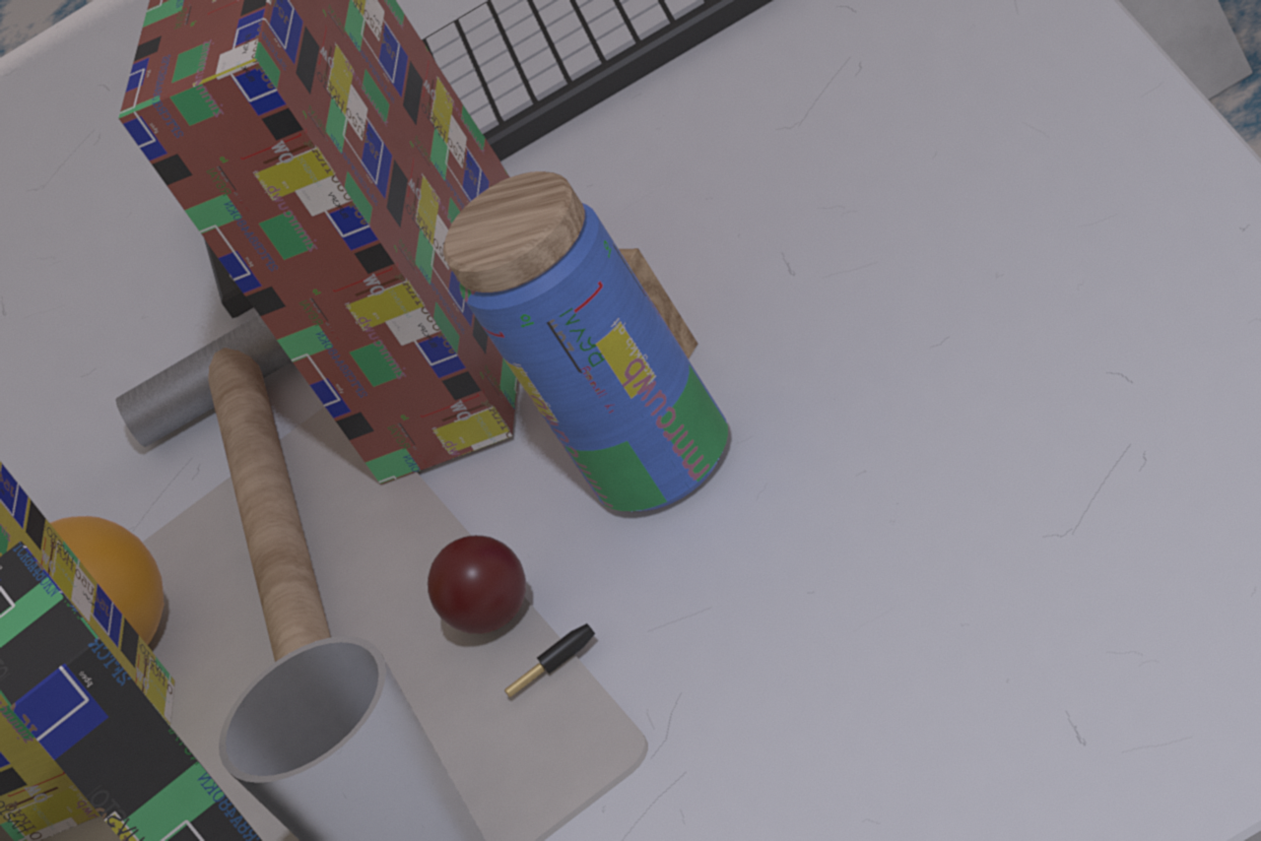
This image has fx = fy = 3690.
1. How far from the camera would you say the box at pixel (333, 206) is? Report lengths in metres. Number only.
1.51
2. If I'm looking through this camera, how far away is the ball at pixel (476, 584)? Report lengths in metres. Number only.
1.47
3. Which one is closer to the lens, pixel (207, 732) or pixel (1247, 581), in this image?
pixel (1247, 581)
4. Say the depth of pixel (331, 270). Report lengths in metres. Number only.
1.53
5. What's the depth of the jar at pixel (585, 342) in this frame? Report lengths in metres. Number only.
1.45
